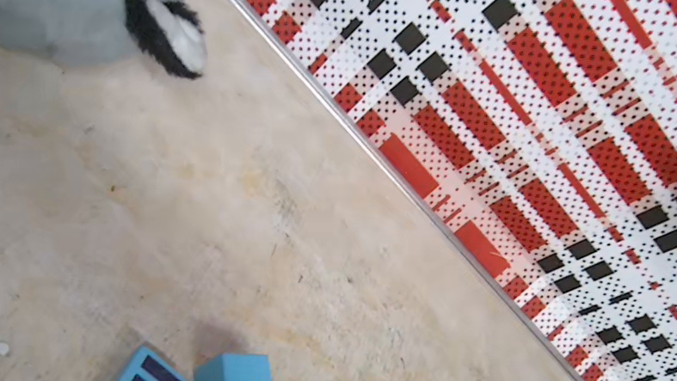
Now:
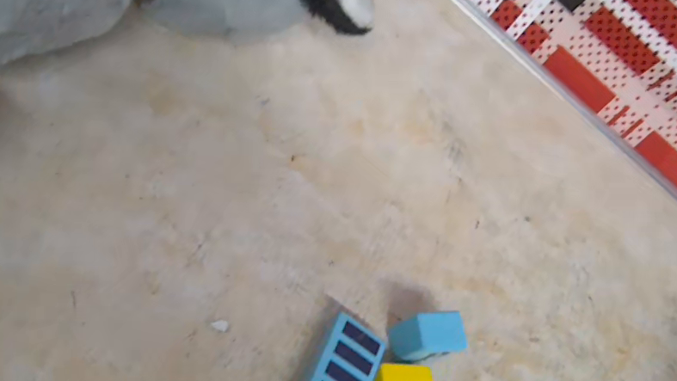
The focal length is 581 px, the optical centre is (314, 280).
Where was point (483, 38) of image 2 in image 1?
[324, 113]
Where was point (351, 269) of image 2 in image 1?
[162, 306]
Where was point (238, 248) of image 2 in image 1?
[36, 270]
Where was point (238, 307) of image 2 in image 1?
[26, 331]
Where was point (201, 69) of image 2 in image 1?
[22, 85]
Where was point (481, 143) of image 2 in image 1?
[311, 205]
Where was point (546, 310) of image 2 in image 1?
[359, 368]
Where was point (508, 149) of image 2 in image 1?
[337, 215]
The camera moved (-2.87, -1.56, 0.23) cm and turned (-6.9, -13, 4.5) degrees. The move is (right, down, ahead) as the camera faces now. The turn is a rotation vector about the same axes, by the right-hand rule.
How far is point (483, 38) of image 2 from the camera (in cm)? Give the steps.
Match in image 1: (324, 113)
Lens distortion: small, but non-square pixels can throw off triangulation
Depth by eye ~ 44.4 cm
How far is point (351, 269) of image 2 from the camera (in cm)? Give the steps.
Match in image 1: (162, 306)
Lens distortion: small
Without the rotation = (162, 306) rotated by (6.9, 13, -4.5) degrees = (297, 242)
Shift in x = 297 - 351 = -54 px
Pixels from centre = 297 - 314 = -17 px
Depth = (focal length * move right - pixels from centre * move ahead) / shift = (581 * (-2.87) - (-17) * 0.23) / (-54) = (-1667.47 - (-3.91)) / (-54) = -1663.56 / (-54) = 30.8 cm
